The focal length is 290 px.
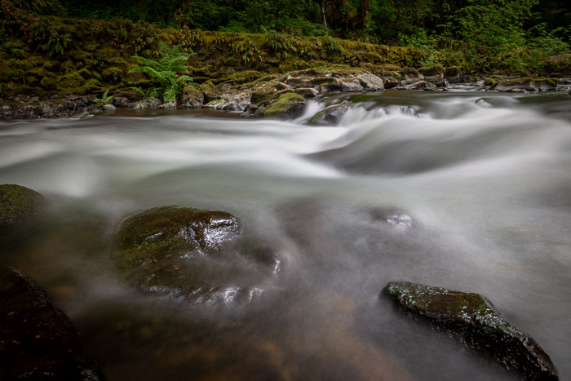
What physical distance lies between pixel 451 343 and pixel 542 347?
0.40 m

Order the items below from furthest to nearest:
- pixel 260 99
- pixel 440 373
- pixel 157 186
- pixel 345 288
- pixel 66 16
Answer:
pixel 66 16
pixel 260 99
pixel 157 186
pixel 345 288
pixel 440 373

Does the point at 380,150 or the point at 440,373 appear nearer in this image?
the point at 440,373

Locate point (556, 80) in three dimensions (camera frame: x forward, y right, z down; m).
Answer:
(9.49, 8.73, -3.54)

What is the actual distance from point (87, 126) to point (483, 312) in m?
7.84

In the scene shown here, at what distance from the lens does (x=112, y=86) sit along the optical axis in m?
10.2

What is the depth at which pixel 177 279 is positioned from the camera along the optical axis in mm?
1712

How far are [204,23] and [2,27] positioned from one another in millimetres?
8549

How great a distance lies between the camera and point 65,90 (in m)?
9.41

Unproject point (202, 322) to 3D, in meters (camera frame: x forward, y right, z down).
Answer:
(1.50, -0.42, 0.67)

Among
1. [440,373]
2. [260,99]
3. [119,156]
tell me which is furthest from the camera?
[260,99]

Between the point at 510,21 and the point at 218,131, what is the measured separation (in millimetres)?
19322

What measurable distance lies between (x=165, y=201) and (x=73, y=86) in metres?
9.69

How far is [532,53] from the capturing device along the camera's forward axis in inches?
551

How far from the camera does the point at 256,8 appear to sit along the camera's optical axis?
15.1 metres

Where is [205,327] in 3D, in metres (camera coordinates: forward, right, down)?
(1.48, -0.40, 0.69)

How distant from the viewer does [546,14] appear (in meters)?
23.1

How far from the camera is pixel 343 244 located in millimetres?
2154

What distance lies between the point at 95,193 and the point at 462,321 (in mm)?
3354

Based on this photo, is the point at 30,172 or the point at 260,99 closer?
the point at 30,172

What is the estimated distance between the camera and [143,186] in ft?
10.9

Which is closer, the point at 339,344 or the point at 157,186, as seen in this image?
the point at 339,344

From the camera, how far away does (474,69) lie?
1540cm
